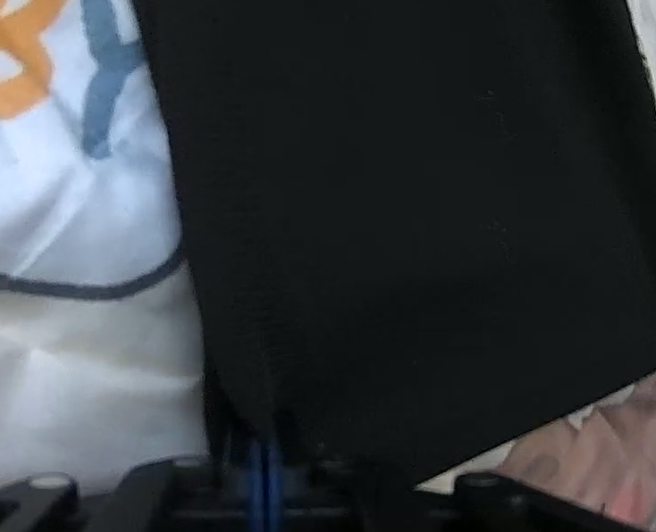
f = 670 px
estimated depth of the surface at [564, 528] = 3.3 inches.
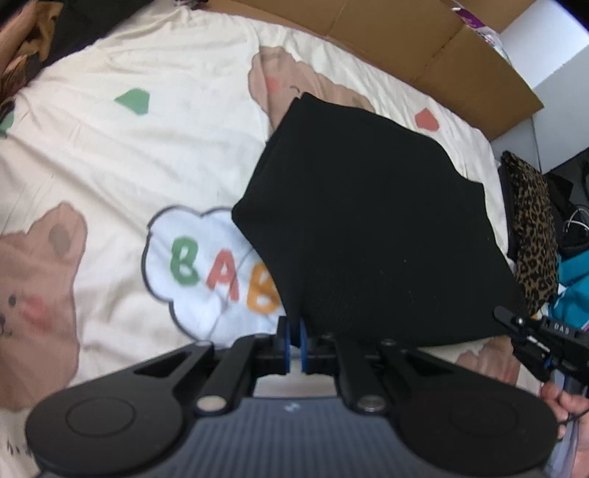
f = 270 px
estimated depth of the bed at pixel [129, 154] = 8.2 inches.
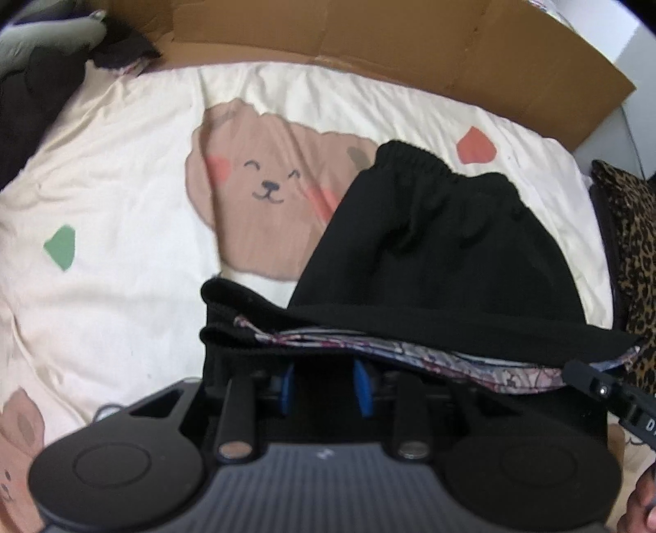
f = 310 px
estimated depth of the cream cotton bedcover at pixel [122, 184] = 8.9 inches.
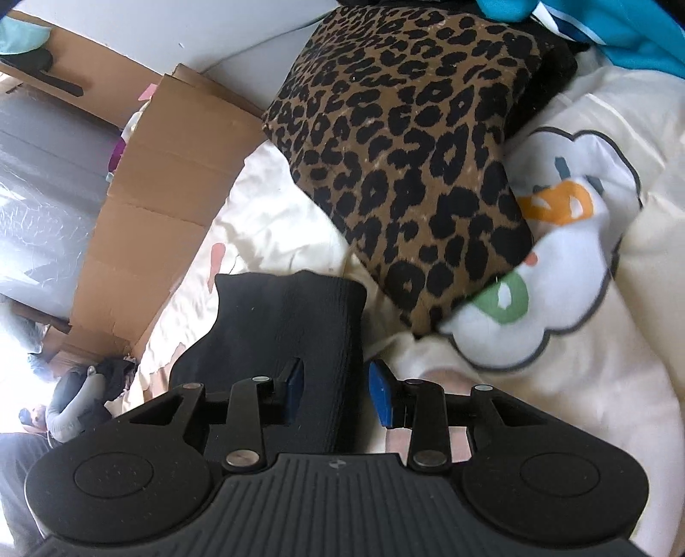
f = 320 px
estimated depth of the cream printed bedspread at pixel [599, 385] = 4.2 inches.
